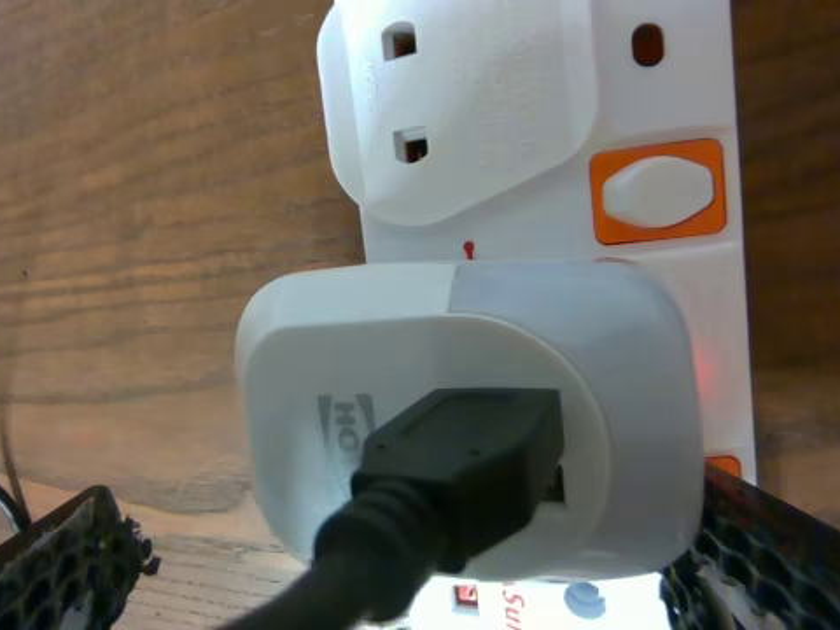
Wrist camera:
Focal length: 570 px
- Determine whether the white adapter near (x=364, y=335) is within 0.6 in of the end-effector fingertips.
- nope
